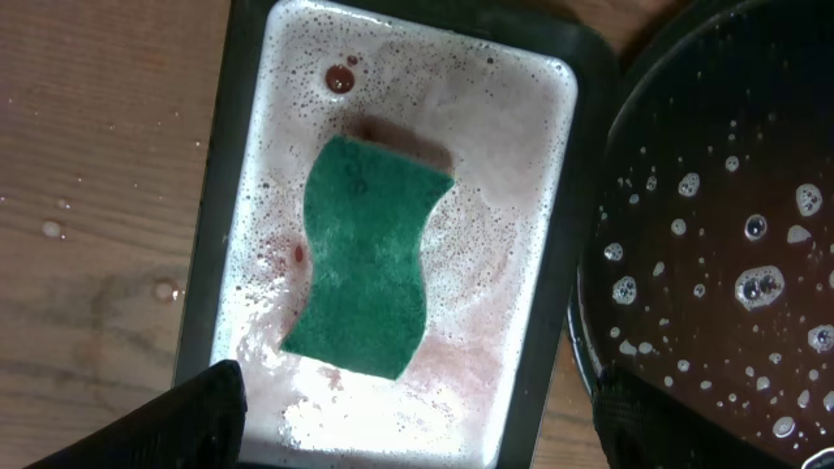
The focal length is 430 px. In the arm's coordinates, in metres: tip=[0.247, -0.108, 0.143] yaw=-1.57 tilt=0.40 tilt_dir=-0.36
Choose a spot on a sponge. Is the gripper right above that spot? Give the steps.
Sponge: at (374, 193)
Where the gripper would land: (382, 280)
Gap right in the image ≈ -0.004 m
Gap up in the image ≈ 0.044 m
Image right, in the arm's axes = (cos(yaw), sin(yaw)) = (cos(-1.57), sin(-1.57)) = (0.001, -1.000)
Image up, in the arm's axes = (-sin(yaw), cos(yaw)) = (1.000, 0.001)
Move = gap right · image right + gap up · image up = -0.004 · (0.001, -1.000) + 0.044 · (1.000, 0.001) = (0.044, 0.004) m
New position = tip + move = (0.247, -0.108) + (0.044, 0.004) = (0.291, -0.104) m
Length of the move = √(0.044² + 0.004²) = 0.044 m
Lined up (within 0.02 m)? 0.044 ≥ 0.02, so no
